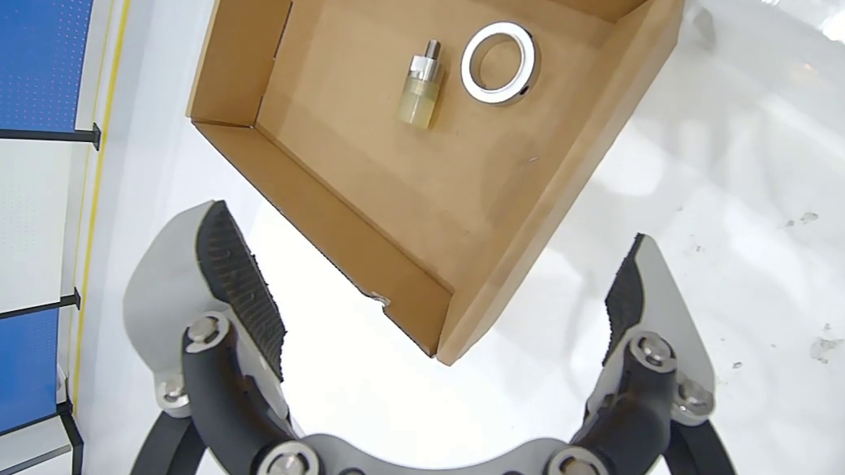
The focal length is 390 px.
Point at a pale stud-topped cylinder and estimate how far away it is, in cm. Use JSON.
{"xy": [420, 93], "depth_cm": 26.9}
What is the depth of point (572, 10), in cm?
22.8
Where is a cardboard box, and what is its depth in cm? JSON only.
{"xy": [247, 24], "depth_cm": 33.8}
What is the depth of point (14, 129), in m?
1.796
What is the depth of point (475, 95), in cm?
25.4
